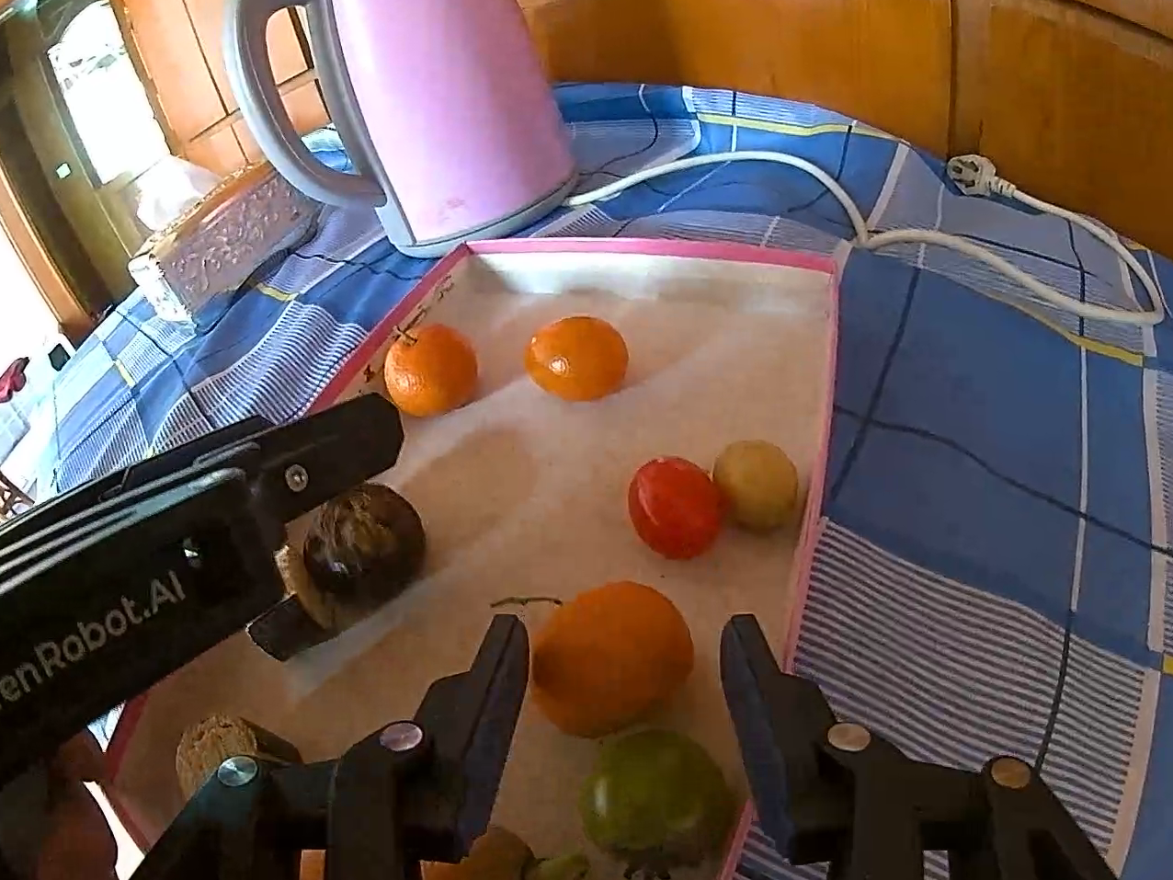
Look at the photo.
[request] Taking the shallow pink-rimmed tray seen at (515, 480) as the fixed target, in which direction, right or left, must the pale yellow fruit seen at (755, 476) travel within the frame?
[reply] left
[request] Please state how far the shallow pink-rimmed tray seen at (515, 480) has to travel left/right, up/down and forward/back, in directions relative to the camera, to get to the red tomato seen at (673, 497). (in millimeters) Positive means left and up and forward.
[reply] [-52, -4, -41]
[request] Does the pale yellow fruit seen at (755, 476) measure over 9 mm across?
[reply] yep
[request] Does the red tomato seen at (673, 497) exceed the width that fits between gripper fingers opened to 10 mm?
[reply] yep
